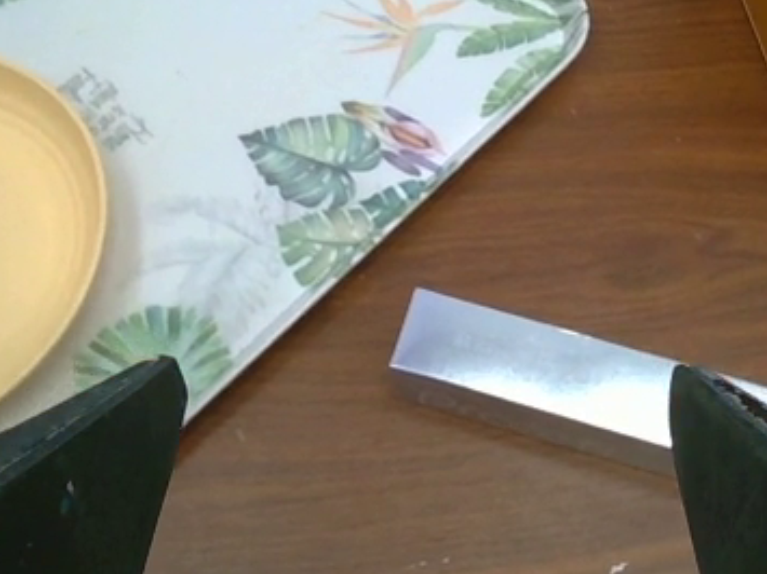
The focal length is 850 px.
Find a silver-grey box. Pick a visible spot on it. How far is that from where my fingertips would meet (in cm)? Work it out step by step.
Where the fingertips would meet: pixel (423, 383), depth: about 14.8 cm
Silver-grey box: pixel (588, 393), depth: about 34.5 cm
Forward = object depth - fingertip depth = 34.5 - 14.8 = 19.7 cm
Right of the fingertips: about 5.7 cm
Down from the fingertips: about 3.7 cm
Total distance = sqrt(forward^2 + right^2 + down^2) = sqrt(19.7^2 + 5.7^2 + 3.7^2) = 20.8 cm
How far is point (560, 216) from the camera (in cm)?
42.9
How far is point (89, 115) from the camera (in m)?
0.43
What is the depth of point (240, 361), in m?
0.37
